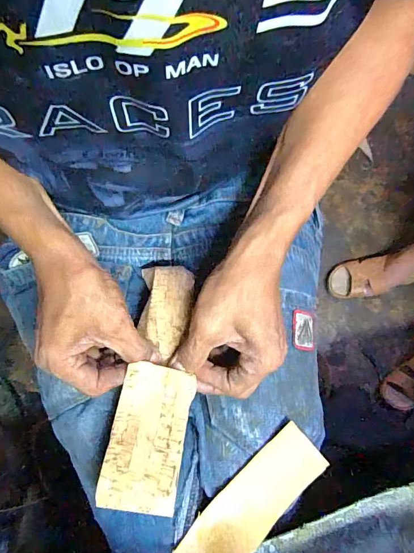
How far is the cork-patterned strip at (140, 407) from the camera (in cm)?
32.8
